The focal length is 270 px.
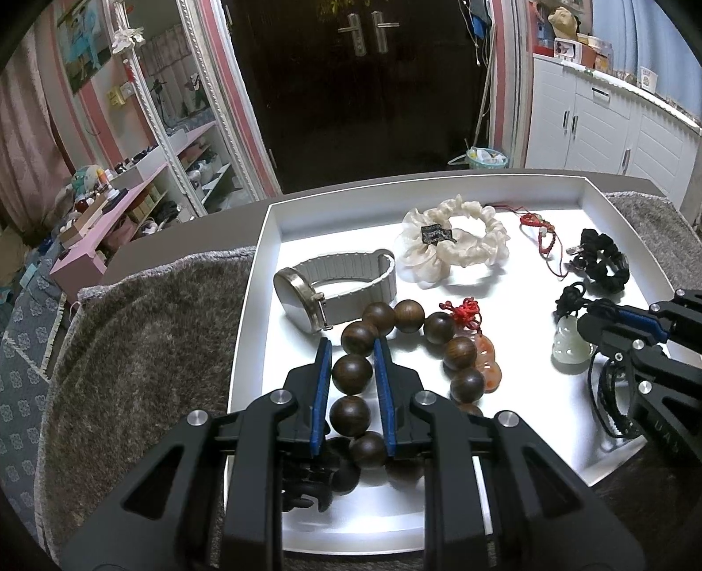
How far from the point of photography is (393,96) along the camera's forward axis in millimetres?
1286

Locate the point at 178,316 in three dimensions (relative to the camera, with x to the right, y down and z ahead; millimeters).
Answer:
(-150, 28, 204)

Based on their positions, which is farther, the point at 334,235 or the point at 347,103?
the point at 347,103

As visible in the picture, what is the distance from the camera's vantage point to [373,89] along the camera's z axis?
124.9cm

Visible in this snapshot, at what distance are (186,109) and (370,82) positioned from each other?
1145 mm

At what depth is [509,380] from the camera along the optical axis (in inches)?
5.29

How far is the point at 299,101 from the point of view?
1285 millimetres

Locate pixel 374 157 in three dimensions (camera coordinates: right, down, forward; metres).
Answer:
(0.148, -0.805, 1.591)

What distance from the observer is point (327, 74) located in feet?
3.84

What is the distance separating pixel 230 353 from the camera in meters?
0.18

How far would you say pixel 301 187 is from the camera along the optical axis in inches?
68.26

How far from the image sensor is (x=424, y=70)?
3.768 feet

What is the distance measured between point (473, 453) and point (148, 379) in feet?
0.75

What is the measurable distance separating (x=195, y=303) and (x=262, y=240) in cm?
8.5

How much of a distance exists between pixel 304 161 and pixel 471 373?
1720mm

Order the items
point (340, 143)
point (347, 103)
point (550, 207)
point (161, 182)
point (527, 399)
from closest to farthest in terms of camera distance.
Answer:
point (527, 399), point (550, 207), point (161, 182), point (347, 103), point (340, 143)

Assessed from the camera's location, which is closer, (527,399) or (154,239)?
(527,399)

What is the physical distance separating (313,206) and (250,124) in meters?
1.44

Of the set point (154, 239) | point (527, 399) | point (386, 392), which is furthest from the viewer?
point (154, 239)

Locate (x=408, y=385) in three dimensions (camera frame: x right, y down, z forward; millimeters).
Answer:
(20, 35, 91)

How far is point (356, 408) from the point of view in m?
0.11

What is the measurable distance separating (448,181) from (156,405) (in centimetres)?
29.8

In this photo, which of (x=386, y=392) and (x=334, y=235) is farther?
(x=334, y=235)
